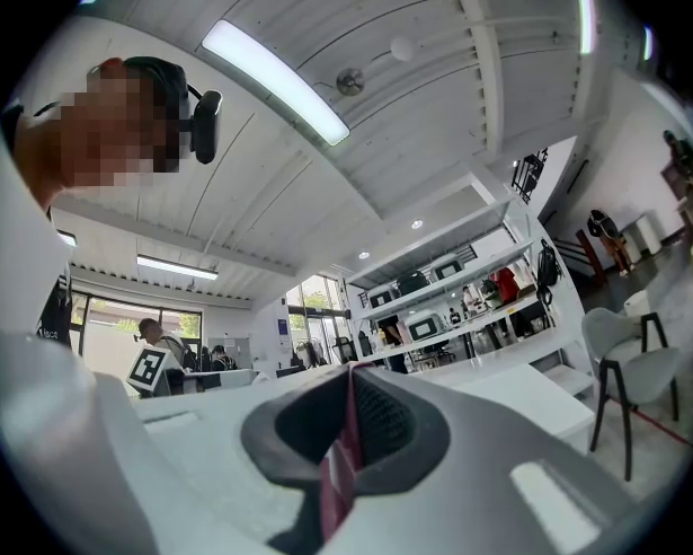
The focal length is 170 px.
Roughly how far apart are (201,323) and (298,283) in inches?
102.96

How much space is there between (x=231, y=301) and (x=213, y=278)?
181.2 centimetres

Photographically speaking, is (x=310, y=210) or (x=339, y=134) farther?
(x=310, y=210)

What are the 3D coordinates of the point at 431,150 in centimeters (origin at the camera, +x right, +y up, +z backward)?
(105.2, 160.7, -173.2)

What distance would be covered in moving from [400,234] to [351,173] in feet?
19.125

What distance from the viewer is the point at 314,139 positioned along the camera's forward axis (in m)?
1.420

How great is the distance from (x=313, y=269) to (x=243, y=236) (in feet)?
4.456

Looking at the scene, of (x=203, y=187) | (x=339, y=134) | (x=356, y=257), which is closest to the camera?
(x=339, y=134)

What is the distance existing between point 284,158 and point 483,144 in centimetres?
263.9

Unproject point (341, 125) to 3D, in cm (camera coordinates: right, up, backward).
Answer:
(-4.0, 116.8, -106.6)

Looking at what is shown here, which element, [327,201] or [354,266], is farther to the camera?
[354,266]

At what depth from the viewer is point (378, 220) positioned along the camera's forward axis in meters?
2.437

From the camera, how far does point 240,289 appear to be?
3640mm

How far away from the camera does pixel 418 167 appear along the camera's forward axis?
1957 millimetres

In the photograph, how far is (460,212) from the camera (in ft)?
17.166

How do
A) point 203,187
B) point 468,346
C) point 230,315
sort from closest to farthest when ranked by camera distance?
point 203,187, point 468,346, point 230,315

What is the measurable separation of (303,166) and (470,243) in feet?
7.010

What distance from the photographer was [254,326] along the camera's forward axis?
13.609ft

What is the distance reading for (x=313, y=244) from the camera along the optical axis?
293.4 centimetres

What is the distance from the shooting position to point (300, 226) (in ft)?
8.088

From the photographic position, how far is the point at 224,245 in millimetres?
2334

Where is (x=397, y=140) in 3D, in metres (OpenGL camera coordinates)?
(0.560, 1.546, -1.582)

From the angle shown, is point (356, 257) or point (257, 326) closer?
point (257, 326)
